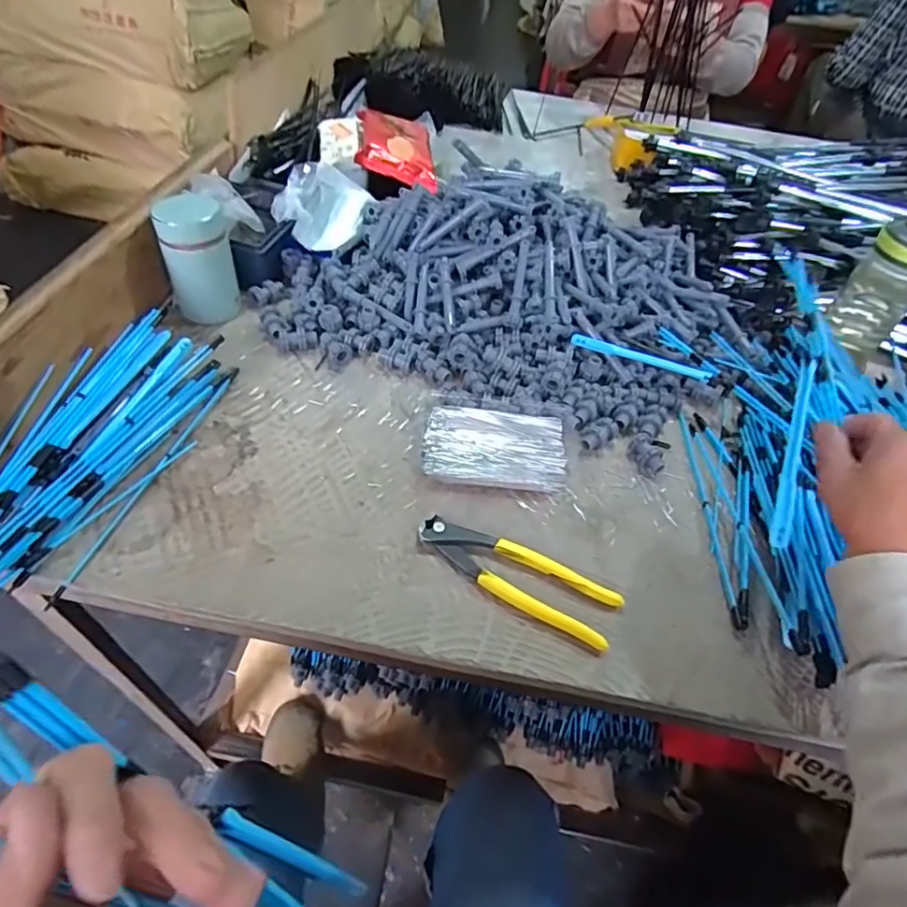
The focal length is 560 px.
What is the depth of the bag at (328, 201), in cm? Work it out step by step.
Edge pixels: (287, 183), (359, 237)
True size across the line of sight: about 10.7 cm
Size in pixels = sqrt((359 - 287)^2 + (237 - 183)^2) = 90 px
Distance from the camera = focal length * true size / size in pixels = 560 * 10.7 / 90 = 66.6 cm
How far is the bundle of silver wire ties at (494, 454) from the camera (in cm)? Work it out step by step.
Edge pixels: (421, 441), (567, 458)
True size across the line of sight: about 13.8 cm
Size in pixels = sqrt((567 - 421)^2 + (458 - 441)^2) = 147 px
Distance from the camera = focal length * true size / size in pixels = 560 * 13.8 / 147 = 52.6 cm
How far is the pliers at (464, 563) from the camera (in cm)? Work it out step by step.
Edge pixels: (419, 542), (607, 642)
True size across the line of sight: about 16.9 cm
Size in pixels = sqrt((607 - 419)^2 + (642 - 542)^2) = 213 px
Distance from the camera = focal length * true size / size in pixels = 560 * 16.9 / 213 = 44.4 cm
